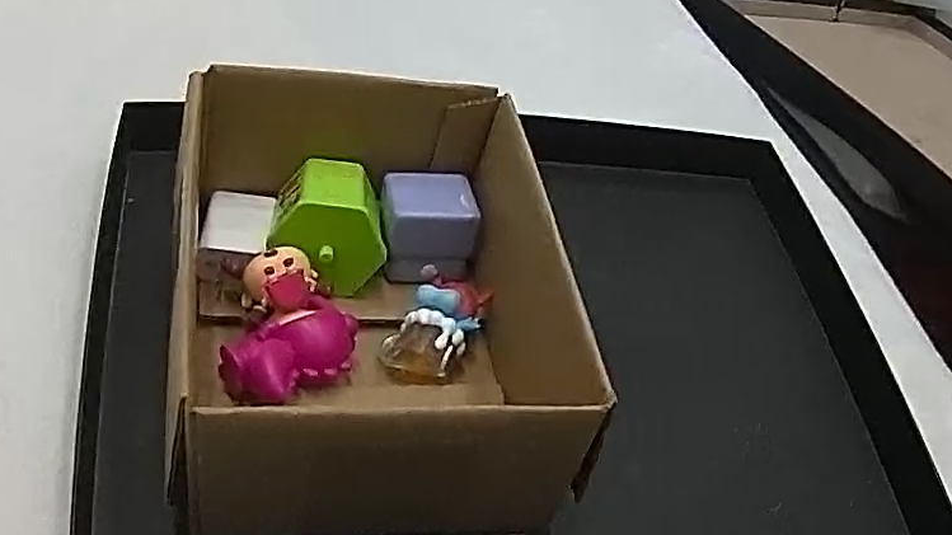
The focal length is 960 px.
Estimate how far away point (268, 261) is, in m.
0.414
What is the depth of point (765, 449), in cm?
47.8
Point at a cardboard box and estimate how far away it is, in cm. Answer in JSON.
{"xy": [393, 333], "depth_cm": 45.8}
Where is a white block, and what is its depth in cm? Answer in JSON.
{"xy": [237, 221], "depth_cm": 45.0}
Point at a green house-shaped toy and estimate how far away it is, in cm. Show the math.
Location: (329, 219)
Edge pixels: (284, 185), (384, 254)
Span in pixels = sqrt((384 - 284)^2 + (254 - 185)^2) = 121 px
Actual span ≈ 5.8 cm
Depth = focal length * actual span / span in pixels = 960 * 5.8 / 121 = 46.0 cm
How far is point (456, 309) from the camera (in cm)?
44.0
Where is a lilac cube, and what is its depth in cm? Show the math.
Location: (431, 215)
Edge pixels: (382, 229), (480, 222)
Span in pixels = sqrt((480 - 382)^2 + (229 - 222)^2) = 98 px
Actual span ≈ 4.7 cm
Depth = focal length * actual span / span in pixels = 960 * 4.7 / 98 = 46.0 cm
